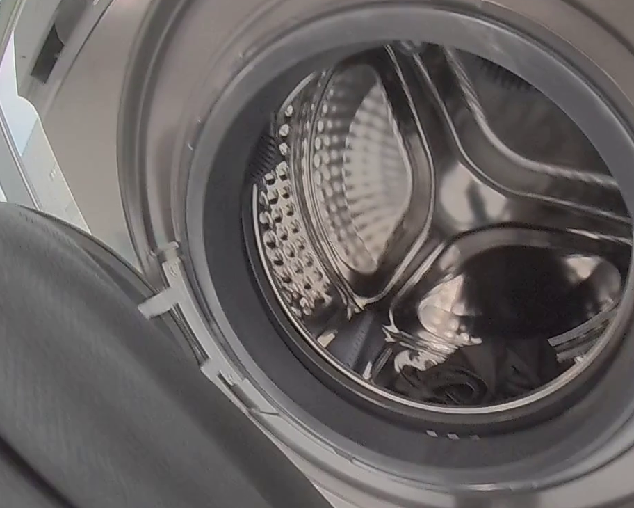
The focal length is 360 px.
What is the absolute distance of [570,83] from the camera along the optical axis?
0.121 metres

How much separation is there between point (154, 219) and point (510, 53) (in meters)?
0.274

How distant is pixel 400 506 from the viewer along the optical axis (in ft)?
0.900

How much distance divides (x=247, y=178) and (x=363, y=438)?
9.49 inches

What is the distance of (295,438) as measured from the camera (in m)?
0.330

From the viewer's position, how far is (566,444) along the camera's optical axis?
171mm

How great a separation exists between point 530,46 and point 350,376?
315 millimetres

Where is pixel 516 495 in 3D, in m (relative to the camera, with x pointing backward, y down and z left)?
(-0.203, 0.171, -0.150)

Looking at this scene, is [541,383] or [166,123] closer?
[166,123]

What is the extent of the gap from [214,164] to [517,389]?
0.331m

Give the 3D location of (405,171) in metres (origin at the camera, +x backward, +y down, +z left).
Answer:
(-0.471, -0.109, -0.112)

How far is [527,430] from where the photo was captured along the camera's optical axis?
23.1 cm

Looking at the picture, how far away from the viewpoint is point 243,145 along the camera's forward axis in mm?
248

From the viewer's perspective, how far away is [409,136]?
1.480ft

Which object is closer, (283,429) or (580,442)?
(580,442)

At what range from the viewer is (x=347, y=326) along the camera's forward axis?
54.0cm

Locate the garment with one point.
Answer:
[136, 479]

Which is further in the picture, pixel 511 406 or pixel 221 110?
pixel 511 406
